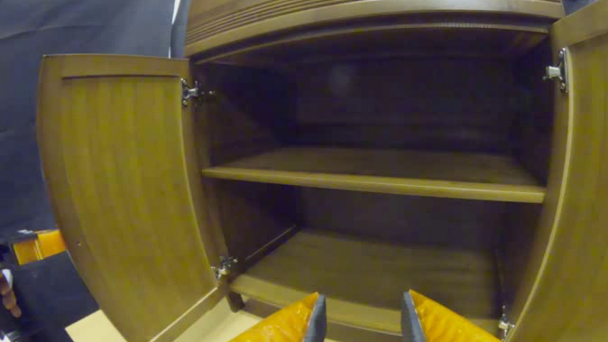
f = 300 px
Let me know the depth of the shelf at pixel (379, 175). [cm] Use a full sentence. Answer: Looking through the camera, the shelf at pixel (379, 175) is about 37 centimeters away.
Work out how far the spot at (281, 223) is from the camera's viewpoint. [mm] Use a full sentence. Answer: The spot at (281, 223) lies at roughly 744 millimeters from the camera.
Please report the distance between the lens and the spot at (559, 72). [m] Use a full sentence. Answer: The spot at (559, 72) sits 0.20 meters from the camera.
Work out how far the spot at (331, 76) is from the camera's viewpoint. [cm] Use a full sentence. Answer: The spot at (331, 76) appears at a camera distance of 61 centimeters.
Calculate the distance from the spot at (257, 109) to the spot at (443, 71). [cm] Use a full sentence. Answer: Taking depth into account, the spot at (257, 109) and the spot at (443, 71) are 38 centimeters apart.
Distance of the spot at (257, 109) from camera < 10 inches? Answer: No.
